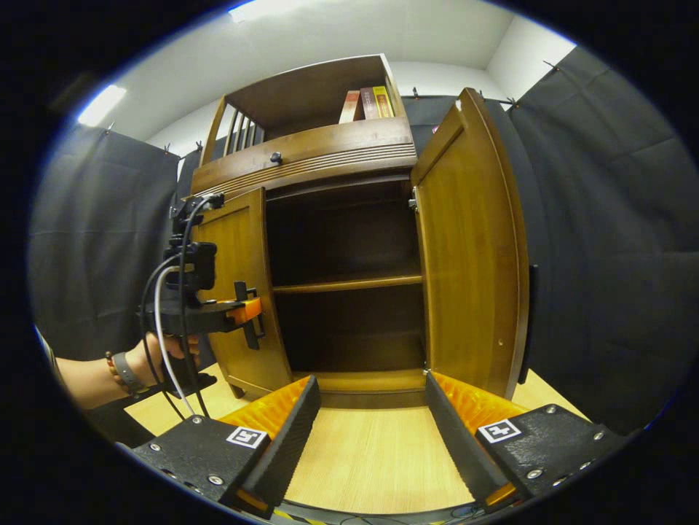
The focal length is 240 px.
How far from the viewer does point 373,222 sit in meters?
0.83

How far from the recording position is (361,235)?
841 millimetres

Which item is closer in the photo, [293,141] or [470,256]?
[470,256]

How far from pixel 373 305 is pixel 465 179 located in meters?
0.71

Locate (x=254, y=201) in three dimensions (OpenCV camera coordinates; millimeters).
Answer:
(-181, -131, 403)

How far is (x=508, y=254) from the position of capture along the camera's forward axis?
0.466ft

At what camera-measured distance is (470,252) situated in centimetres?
21.5

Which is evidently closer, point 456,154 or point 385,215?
point 456,154

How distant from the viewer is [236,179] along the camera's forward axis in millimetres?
469

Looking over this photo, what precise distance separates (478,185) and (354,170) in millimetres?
297

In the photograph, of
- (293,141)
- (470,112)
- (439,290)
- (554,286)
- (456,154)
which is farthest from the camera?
(554,286)

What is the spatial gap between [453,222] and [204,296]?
1.842ft

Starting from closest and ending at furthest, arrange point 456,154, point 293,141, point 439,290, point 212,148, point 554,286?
point 456,154 → point 439,290 → point 293,141 → point 212,148 → point 554,286

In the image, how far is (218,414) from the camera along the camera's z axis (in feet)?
1.44

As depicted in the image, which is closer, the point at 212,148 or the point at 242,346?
the point at 242,346

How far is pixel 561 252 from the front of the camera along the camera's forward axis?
0.73 m

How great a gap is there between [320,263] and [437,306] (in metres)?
0.58

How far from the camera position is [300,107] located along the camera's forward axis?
75.2cm

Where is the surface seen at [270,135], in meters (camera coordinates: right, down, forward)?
(-0.388, -0.692, 0.918)

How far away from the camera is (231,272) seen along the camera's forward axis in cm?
44.0

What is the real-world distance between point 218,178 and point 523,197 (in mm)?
1170

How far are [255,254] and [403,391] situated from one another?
0.49m

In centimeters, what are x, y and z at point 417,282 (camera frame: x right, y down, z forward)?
(13.4, 4.5, 44.3)
